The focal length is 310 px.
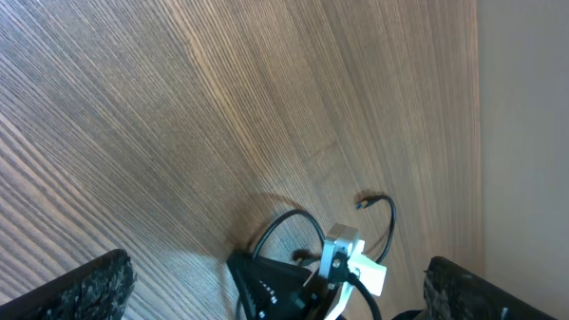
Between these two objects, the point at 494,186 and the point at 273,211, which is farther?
the point at 494,186

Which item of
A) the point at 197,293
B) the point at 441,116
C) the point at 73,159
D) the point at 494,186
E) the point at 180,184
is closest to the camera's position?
the point at 73,159

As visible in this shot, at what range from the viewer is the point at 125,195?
9.68 inches

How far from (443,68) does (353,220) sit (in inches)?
9.49

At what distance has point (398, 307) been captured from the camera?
585 millimetres

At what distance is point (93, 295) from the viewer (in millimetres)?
76

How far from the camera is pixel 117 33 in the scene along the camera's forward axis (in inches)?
8.22

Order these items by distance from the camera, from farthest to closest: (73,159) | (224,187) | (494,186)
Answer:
(494,186) > (224,187) > (73,159)

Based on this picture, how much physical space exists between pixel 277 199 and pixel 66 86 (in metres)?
0.212

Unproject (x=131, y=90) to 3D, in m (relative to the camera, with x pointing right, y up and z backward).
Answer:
(-0.112, 0.051, -0.224)

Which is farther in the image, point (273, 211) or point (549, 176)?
point (549, 176)

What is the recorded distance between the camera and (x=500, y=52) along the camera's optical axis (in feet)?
1.422

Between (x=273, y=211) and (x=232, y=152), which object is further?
(x=273, y=211)

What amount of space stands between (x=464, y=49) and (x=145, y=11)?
16.56 inches

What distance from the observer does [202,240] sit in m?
0.299

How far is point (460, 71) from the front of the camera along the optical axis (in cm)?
44.5

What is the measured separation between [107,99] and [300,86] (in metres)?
0.169

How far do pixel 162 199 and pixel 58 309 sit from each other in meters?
0.207

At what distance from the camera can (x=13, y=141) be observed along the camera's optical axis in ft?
0.644

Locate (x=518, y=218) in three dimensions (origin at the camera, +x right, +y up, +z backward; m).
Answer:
(0.456, -0.115, -0.598)

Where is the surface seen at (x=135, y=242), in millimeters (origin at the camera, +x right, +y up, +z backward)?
(-128, -71, -263)

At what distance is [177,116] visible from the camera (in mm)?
248

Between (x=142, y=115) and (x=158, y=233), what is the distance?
0.348 ft
